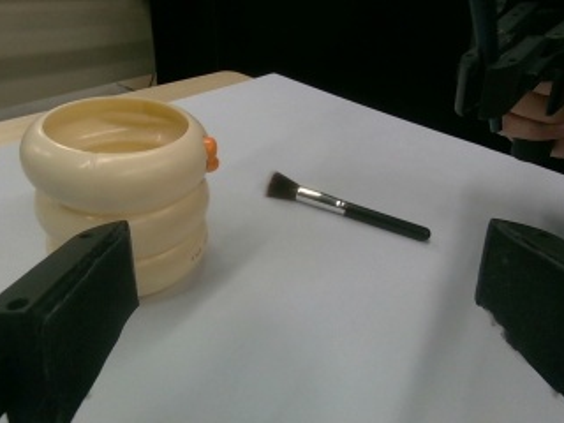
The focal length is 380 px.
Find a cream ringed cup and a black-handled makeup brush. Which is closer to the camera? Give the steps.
Cream ringed cup: at (117, 189), depth: about 18.6 cm
Black-handled makeup brush: at (346, 207), depth: about 33.5 cm
Depths: 18.6 < 33.5
Closer: cream ringed cup
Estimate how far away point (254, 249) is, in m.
0.290
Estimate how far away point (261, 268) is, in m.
0.274
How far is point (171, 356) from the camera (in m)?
0.210
